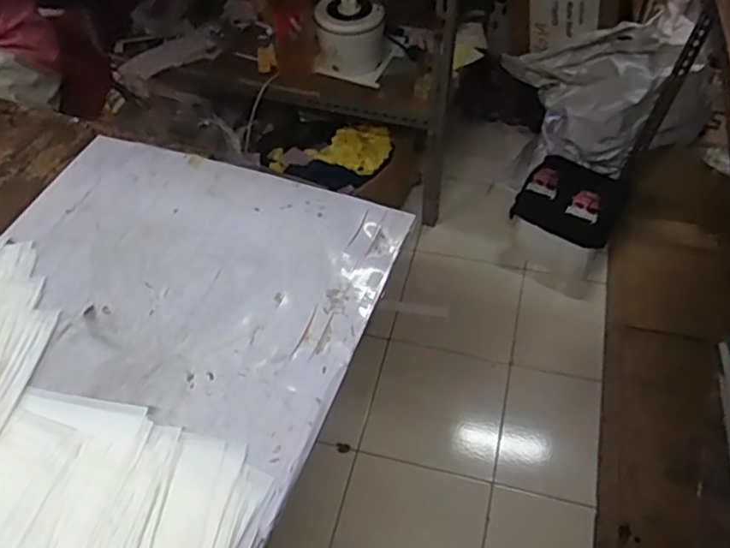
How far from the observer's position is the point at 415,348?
1639mm

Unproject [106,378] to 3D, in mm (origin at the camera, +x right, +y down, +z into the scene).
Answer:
(-256, 103, 643)

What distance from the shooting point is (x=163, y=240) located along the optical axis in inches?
30.28

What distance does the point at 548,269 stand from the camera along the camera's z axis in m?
1.773

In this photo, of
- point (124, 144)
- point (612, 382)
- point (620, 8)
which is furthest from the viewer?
point (612, 382)

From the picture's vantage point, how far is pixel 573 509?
4.615ft

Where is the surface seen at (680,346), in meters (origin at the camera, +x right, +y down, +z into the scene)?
(0.793, 0.182, 1.637)

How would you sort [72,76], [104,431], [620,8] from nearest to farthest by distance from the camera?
[104,431], [72,76], [620,8]

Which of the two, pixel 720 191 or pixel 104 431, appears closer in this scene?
pixel 104 431

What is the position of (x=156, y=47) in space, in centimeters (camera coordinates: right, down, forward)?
(-55.9, -60.6, 173.8)

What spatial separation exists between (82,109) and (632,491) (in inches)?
54.59

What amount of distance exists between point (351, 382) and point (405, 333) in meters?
0.198

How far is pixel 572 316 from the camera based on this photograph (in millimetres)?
1709

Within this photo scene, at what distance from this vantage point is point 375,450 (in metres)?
1.460

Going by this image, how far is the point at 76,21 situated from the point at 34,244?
0.768 meters

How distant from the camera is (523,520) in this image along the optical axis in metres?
1.393

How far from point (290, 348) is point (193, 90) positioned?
4.604ft

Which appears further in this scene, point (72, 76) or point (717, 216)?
point (717, 216)

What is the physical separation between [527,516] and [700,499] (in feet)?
1.237

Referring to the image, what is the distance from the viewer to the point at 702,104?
1.818 meters

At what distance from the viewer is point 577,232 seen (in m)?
1.641

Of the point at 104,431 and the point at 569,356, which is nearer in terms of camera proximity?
the point at 104,431

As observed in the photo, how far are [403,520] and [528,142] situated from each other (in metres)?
1.285
